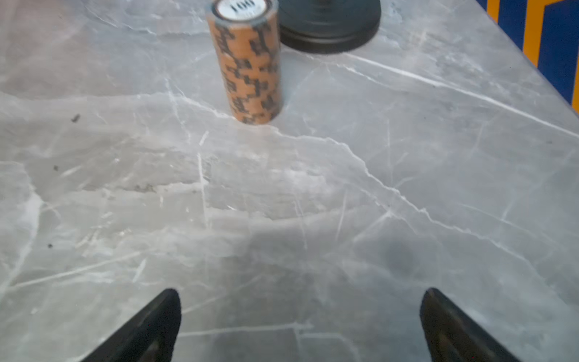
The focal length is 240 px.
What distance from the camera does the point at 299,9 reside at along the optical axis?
0.219 m

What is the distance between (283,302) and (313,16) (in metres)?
0.216

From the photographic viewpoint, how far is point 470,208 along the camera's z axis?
0.147 m

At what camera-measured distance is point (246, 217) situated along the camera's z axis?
0.492ft

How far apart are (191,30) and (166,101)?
91 mm

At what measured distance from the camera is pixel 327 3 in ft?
0.716

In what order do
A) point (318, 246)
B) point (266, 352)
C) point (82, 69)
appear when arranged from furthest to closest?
point (82, 69) → point (318, 246) → point (266, 352)

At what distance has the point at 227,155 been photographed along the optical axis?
17.0cm

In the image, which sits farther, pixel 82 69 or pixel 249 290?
pixel 82 69

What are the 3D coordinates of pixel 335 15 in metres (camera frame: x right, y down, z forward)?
(0.042, -0.142, 0.213)

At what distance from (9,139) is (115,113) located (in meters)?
0.071

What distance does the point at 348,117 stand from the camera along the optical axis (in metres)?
0.181

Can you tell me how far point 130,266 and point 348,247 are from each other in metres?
0.119

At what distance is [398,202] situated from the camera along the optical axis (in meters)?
0.150

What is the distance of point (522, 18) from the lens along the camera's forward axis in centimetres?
26.4

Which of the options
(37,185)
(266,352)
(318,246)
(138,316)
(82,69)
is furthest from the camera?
(82,69)

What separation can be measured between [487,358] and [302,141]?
0.445ft

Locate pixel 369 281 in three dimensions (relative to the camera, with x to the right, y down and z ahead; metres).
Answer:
(0.043, 0.049, 0.131)

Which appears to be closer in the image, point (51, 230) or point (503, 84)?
point (51, 230)

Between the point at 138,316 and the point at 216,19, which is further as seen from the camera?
the point at 216,19

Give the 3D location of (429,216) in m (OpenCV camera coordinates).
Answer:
(0.085, 0.020, 0.145)

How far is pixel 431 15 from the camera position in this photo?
24.0 cm

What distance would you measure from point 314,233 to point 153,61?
0.660ft
